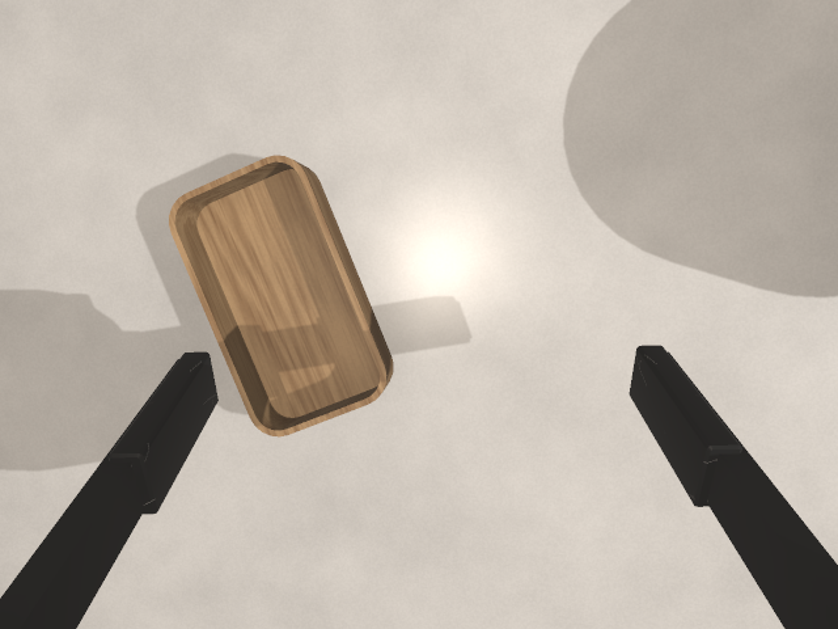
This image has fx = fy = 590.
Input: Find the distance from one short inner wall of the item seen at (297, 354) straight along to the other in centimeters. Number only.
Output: 7
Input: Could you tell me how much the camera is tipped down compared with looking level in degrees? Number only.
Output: 82
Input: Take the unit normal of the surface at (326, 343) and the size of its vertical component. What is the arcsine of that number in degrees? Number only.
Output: 90
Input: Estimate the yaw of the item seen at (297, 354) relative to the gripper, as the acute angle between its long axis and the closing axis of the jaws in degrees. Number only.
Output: 69
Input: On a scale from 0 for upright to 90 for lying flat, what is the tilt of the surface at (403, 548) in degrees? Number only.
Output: 90
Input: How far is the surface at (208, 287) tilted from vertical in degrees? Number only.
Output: 1
